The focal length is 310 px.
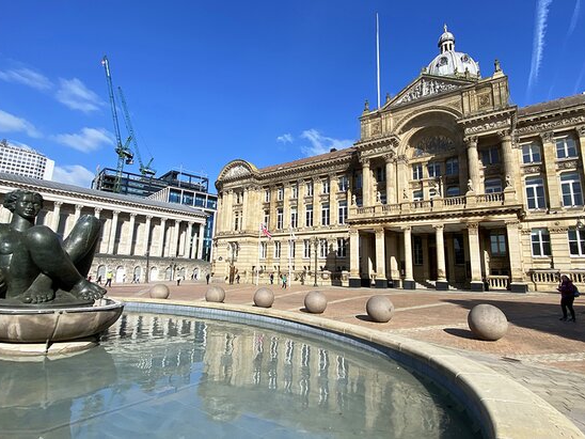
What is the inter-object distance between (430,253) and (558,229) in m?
11.0

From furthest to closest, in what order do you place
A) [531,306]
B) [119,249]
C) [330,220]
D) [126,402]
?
[119,249]
[330,220]
[531,306]
[126,402]

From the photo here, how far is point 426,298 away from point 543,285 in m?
12.7

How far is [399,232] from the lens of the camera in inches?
1269

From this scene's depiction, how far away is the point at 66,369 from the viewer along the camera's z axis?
226 inches

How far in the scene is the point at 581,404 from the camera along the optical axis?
4244mm

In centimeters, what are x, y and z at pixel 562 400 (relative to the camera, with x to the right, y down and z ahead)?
(394, 263, 440)

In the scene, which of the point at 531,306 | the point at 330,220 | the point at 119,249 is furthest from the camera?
the point at 119,249

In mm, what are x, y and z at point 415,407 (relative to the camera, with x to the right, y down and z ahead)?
(1848, 2803, 4602)

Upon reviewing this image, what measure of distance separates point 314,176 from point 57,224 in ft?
161

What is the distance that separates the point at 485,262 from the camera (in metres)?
27.4

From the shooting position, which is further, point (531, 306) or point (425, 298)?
point (425, 298)

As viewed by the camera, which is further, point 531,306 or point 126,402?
point 531,306

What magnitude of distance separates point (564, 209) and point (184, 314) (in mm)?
32358

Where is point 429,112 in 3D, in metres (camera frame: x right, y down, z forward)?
(14.46, -11.19, 32.33)

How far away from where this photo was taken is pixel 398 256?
106 feet

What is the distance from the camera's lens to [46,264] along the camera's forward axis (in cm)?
715

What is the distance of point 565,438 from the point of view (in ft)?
9.00

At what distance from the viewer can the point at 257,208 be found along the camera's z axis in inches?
1905

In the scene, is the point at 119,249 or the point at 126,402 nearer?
the point at 126,402

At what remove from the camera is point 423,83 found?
3418cm

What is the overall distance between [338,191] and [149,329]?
33632mm

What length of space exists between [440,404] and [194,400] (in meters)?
3.70
